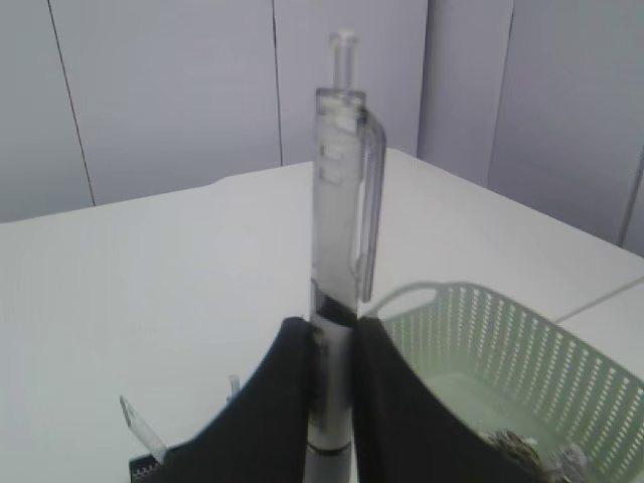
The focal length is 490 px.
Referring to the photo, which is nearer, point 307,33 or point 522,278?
point 522,278

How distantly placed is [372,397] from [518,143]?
1098 mm

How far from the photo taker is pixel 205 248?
2.323 ft

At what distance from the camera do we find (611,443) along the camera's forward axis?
0.374 metres

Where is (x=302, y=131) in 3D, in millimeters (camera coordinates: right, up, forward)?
(-45, 208, 1103)

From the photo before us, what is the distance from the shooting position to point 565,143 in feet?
3.220

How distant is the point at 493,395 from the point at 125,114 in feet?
2.524

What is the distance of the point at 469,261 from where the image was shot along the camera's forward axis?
0.681m

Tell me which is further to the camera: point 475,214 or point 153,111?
point 153,111

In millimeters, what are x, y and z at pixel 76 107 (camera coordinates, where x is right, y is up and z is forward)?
(-424, 203, 861)

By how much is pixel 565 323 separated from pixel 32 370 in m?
0.560

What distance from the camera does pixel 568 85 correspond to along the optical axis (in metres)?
0.953

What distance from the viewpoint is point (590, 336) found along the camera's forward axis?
0.540 m

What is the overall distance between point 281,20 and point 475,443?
1.014 m

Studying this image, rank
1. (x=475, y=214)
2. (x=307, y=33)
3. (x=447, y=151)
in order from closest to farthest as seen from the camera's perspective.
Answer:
(x=475, y=214)
(x=307, y=33)
(x=447, y=151)

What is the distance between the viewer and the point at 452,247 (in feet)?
2.356

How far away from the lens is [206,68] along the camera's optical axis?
945 mm

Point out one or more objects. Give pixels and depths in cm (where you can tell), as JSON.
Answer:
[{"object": "ruler", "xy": [144, 429], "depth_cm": 42.5}, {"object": "clear-barrelled pen", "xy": [340, 252]}]
